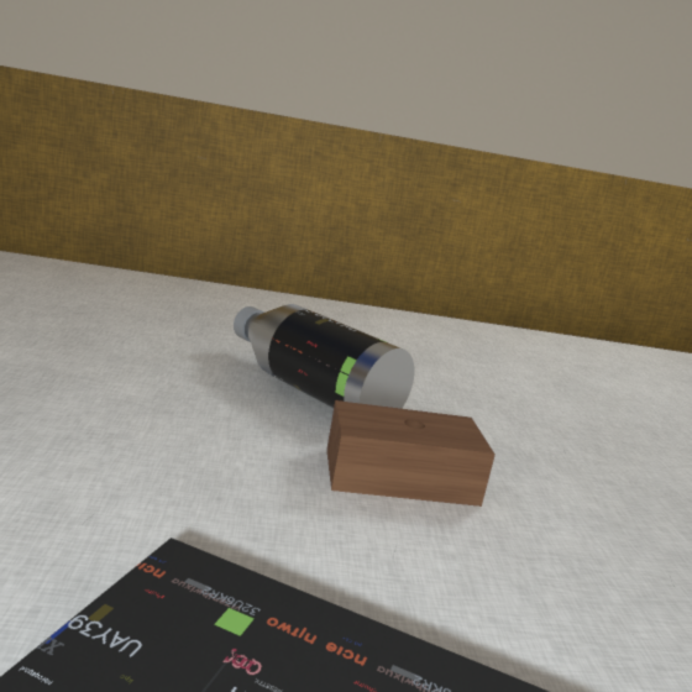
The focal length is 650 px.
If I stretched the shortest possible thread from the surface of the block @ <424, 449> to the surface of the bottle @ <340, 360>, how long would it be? approximately 0.03 m
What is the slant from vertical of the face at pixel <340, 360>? approximately 32 degrees
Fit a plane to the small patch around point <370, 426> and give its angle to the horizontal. approximately 0 degrees
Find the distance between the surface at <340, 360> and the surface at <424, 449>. approximately 0.11 m
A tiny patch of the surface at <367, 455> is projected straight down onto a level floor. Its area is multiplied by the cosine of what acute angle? approximately 90 degrees
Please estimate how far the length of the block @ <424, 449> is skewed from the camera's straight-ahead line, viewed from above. approximately 82 degrees
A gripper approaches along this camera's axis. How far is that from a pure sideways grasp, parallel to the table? approximately 17 degrees
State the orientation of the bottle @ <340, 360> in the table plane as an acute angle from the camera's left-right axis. approximately 43 degrees
